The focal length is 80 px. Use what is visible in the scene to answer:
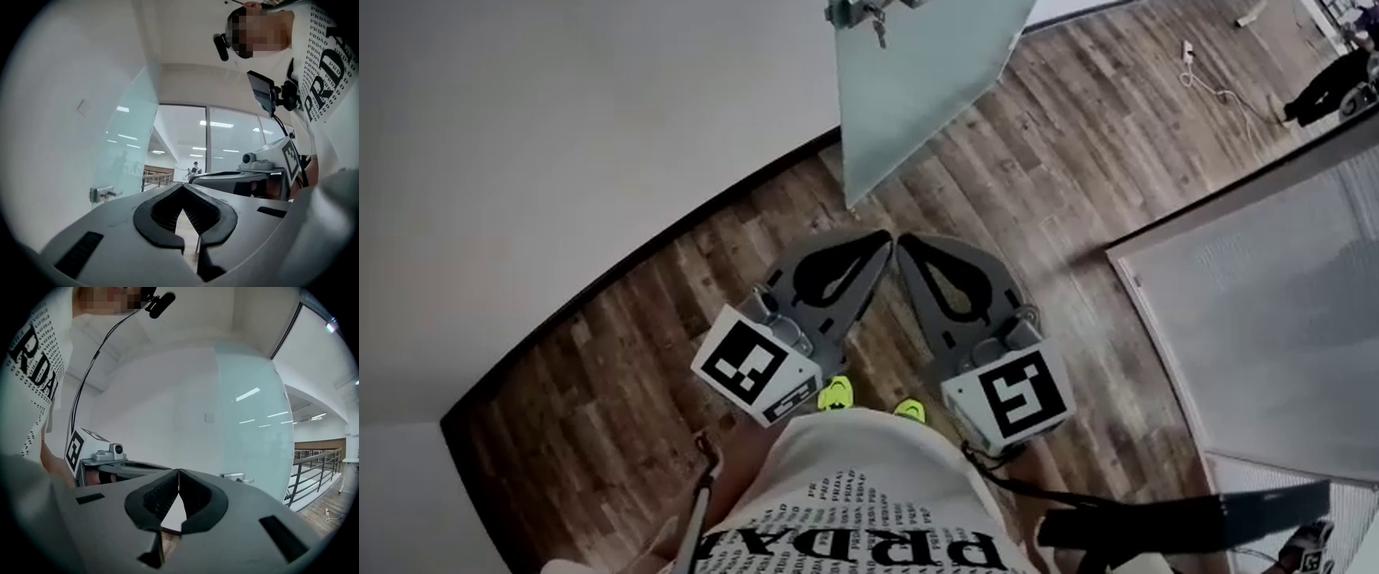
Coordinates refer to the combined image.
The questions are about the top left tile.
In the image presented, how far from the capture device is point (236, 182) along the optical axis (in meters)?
0.09

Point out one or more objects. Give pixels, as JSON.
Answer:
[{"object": "handle", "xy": [102, 193]}, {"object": "glass door", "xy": [131, 140]}]

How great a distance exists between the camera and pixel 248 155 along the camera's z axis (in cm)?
14.0

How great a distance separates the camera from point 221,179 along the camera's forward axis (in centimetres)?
9.2

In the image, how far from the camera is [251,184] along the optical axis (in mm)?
82

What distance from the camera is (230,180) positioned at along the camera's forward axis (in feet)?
0.29

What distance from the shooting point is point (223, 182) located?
89 millimetres
